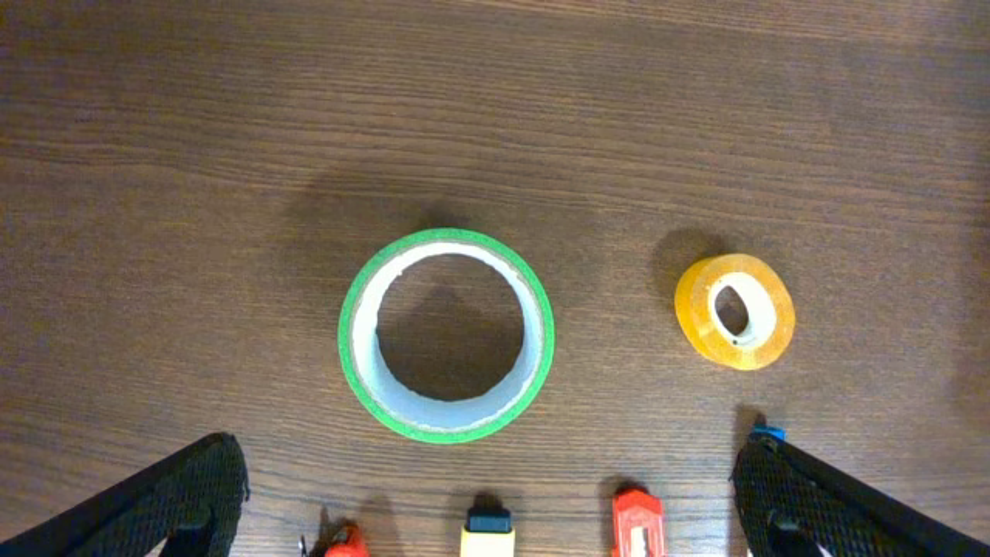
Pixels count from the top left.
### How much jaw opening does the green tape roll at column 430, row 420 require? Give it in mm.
89 millimetres

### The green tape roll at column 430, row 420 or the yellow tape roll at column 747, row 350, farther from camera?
the yellow tape roll

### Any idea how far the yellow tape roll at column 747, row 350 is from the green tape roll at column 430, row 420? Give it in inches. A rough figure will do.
6 inches

